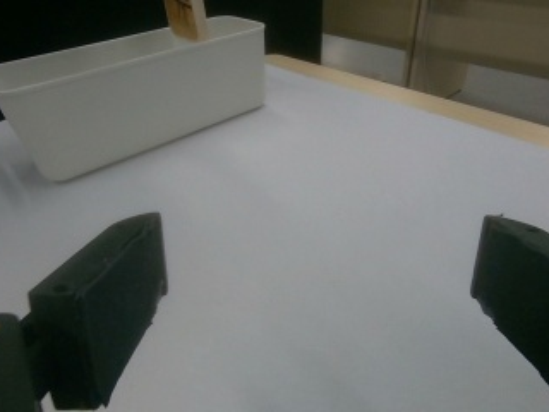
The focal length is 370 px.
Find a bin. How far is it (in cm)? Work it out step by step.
Pixel: (134, 84)
Opposite edges: (14, 129), (263, 35)
Apparent size = √((263 - 14)² + (129 - 35)²) = 266 px
Actual size ≈ 26.2 cm
Depth = focal length · actual size / apparent size = 370 · 26.2 / 266 = 36.4 cm
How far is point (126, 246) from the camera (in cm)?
7.6
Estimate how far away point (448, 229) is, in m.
0.278
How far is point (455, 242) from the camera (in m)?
0.267
